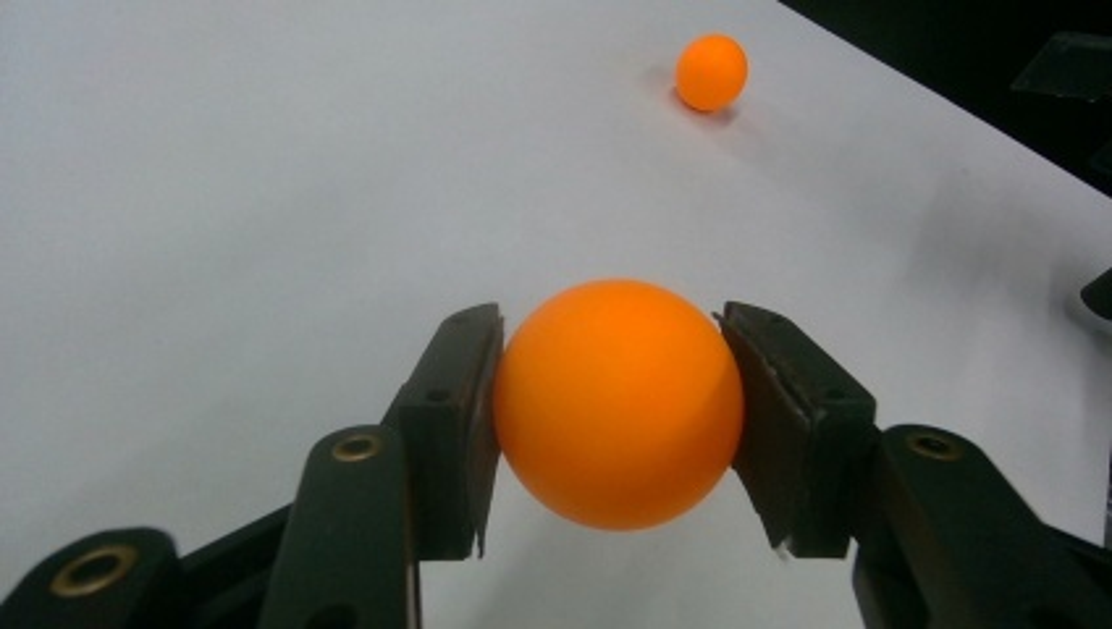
How much distance separates the camera from the orange ball seen at [620, 410]?
(A) 3.6 centimeters
(B) 6.7 centimeters
(B) 6.7 centimeters

narrower than 5 centimeters, the orange ball seen at [620, 410]?
(A) No
(B) Yes
(B) Yes

